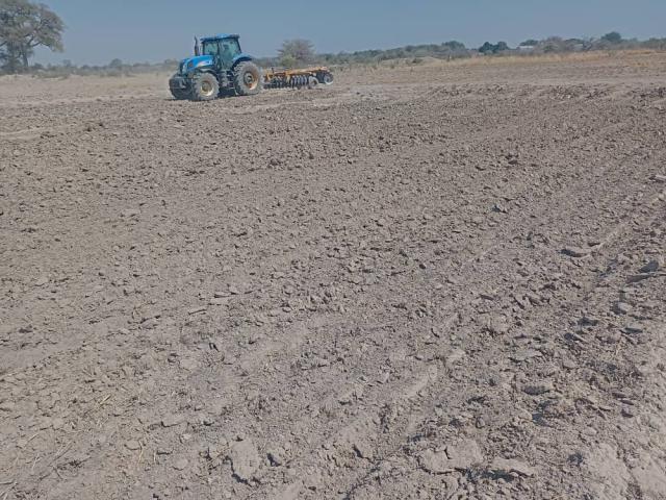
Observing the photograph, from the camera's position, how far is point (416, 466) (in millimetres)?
2668

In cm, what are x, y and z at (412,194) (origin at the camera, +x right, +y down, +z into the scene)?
(100, -70, 693)

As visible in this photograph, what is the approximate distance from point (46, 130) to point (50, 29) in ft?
174

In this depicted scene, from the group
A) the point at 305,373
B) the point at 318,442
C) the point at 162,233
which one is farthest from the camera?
the point at 162,233

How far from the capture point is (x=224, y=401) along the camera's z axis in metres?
3.35

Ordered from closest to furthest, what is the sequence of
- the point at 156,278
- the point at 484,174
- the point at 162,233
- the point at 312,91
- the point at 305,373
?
the point at 305,373, the point at 156,278, the point at 162,233, the point at 484,174, the point at 312,91

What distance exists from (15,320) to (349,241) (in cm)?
300

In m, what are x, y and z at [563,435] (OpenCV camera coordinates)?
(1.12, 0.90, 2.68)

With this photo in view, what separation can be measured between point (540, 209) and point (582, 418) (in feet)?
12.3

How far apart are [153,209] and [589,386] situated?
207 inches

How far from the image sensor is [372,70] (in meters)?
41.4

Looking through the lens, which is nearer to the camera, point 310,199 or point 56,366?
point 56,366

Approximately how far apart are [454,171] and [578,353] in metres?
4.69

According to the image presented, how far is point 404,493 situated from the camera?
2529 millimetres

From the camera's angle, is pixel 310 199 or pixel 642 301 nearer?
pixel 642 301

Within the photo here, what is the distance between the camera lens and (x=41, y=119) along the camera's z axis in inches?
537

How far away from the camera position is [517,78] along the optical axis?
73.3 ft

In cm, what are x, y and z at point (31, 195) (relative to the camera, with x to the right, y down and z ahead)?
(-393, -71, 721)

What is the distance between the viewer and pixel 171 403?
11.1ft

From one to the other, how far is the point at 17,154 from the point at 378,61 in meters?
49.4

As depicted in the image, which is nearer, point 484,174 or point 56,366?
point 56,366

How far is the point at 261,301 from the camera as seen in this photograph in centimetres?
446

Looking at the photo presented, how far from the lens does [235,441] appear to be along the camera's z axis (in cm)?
305
